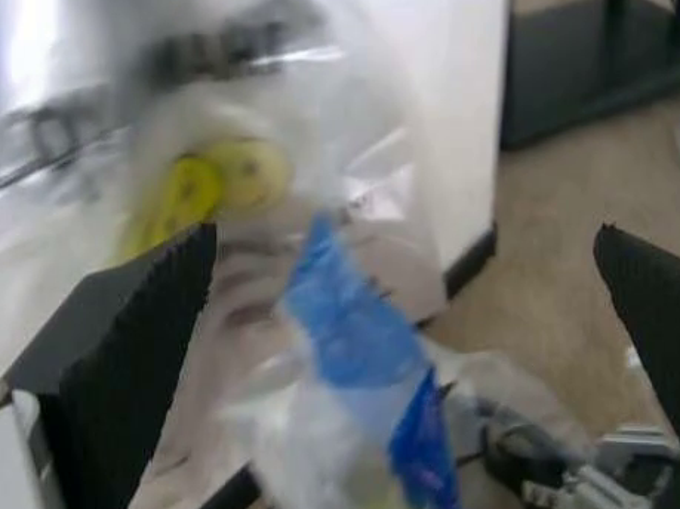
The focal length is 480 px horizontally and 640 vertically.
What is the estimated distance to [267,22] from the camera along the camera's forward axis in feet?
1.191

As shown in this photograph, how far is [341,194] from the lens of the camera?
423 mm

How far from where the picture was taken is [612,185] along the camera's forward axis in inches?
37.13

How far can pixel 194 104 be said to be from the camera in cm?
37.8

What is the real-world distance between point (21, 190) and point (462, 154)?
0.560 metres

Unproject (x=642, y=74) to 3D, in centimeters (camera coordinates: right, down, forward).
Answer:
(71.9, -32.0, 109.5)

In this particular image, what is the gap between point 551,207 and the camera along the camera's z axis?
36.58 inches

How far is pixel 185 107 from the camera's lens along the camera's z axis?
1.238 feet

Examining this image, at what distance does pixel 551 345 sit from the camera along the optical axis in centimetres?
73.1

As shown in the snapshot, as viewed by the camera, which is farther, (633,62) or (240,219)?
(633,62)

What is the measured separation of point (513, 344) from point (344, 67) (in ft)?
1.620

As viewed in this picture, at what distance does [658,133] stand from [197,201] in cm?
104.7

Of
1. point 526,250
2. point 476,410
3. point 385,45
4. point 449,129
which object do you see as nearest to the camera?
point 476,410

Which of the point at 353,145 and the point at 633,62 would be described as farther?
the point at 633,62

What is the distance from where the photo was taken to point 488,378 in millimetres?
303

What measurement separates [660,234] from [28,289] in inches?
36.86

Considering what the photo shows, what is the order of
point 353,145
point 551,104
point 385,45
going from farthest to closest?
point 551,104 → point 385,45 → point 353,145

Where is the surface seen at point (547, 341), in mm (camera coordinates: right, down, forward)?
(324, 102, 737)

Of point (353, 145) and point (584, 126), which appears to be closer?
point (353, 145)

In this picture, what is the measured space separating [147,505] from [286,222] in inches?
8.41

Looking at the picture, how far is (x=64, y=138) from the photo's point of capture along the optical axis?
0.314m

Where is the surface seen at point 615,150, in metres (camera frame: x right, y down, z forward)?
(0.603, -0.171, 1.016)

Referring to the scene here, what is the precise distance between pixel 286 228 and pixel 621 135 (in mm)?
932
